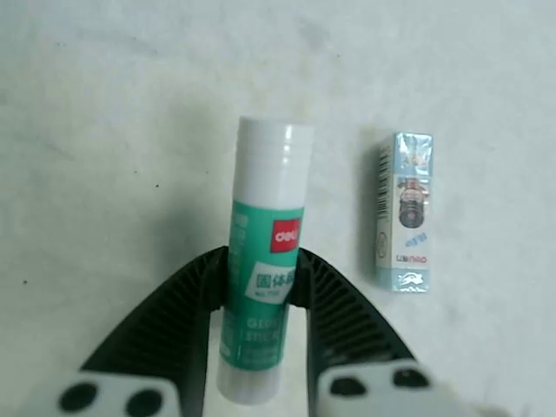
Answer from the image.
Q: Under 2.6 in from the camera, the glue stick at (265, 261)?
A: No.
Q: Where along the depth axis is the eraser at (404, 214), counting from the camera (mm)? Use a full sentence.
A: Looking through the camera, the eraser at (404, 214) is about 145 mm away.
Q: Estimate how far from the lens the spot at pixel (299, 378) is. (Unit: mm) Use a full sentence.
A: The spot at pixel (299, 378) sits 149 mm from the camera.
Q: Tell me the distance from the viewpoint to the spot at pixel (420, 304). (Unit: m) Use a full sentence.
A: Looking through the camera, the spot at pixel (420, 304) is about 0.157 m away.
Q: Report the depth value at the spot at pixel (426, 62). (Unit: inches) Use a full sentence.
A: The spot at pixel (426, 62) is at a depth of 6.7 in.
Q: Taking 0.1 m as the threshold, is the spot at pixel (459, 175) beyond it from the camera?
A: Yes.
